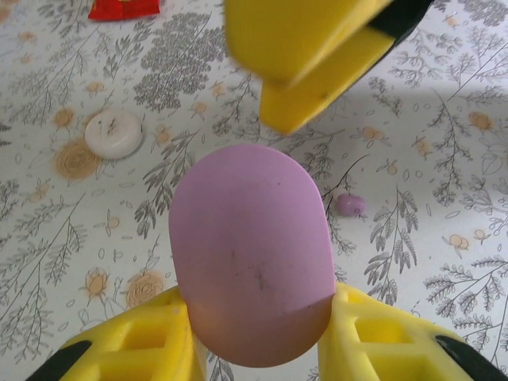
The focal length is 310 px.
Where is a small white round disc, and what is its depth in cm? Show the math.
Pixel: (113, 132)
Edges: (94, 153), (132, 115)
Span in pixels = sqrt((132 - 94)**2 + (153 - 115)**2) = 54 px
Real span ~ 4.6 cm
Depth = focal length * real span / span in pixels = 310 * 4.6 / 54 = 26.4 cm
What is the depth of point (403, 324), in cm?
6.5
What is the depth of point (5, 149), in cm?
28.8
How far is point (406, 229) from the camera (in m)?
0.24
